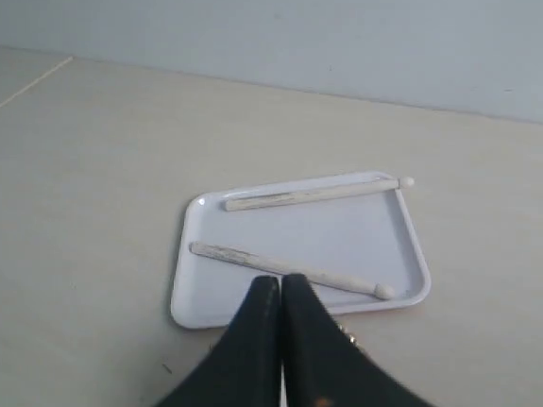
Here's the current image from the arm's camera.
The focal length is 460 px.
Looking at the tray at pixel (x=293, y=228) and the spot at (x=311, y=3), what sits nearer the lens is the tray at pixel (x=293, y=228).
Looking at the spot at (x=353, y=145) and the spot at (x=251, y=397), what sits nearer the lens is the spot at (x=251, y=397).
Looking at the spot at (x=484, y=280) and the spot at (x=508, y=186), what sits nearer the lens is the spot at (x=484, y=280).
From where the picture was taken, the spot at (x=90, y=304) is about 50.2 centimetres away.
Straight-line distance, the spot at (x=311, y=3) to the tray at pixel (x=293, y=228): 32.2 centimetres.
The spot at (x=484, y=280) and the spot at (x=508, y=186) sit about 14.6 centimetres from each other.
